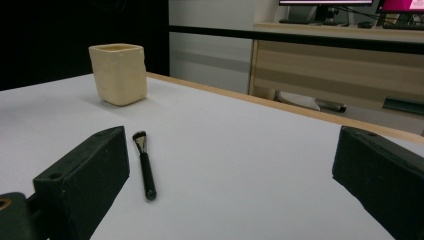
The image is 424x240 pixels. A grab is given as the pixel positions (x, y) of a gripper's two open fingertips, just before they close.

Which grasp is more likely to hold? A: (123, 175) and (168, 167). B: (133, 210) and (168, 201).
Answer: A

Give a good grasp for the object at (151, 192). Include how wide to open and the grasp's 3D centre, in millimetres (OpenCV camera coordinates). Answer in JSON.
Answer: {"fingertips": [[131, 163], [158, 158]], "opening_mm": 33, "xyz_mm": [-84, 52, 274]}

